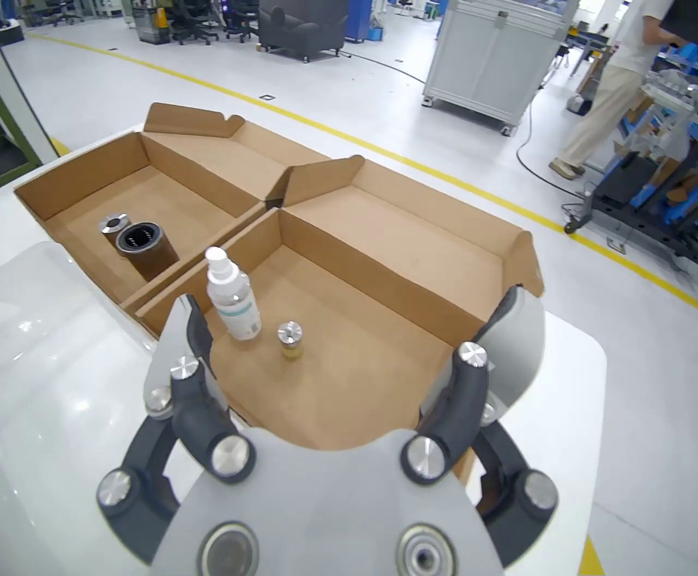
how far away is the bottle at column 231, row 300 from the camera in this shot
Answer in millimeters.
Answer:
243 millimeters or so.
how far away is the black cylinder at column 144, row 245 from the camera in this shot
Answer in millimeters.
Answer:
298 millimeters or so.
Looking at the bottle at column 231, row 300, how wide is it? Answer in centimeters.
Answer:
Looks like 3.8 centimeters.
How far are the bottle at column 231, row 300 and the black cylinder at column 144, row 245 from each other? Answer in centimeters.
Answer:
About 14.9 centimeters apart.
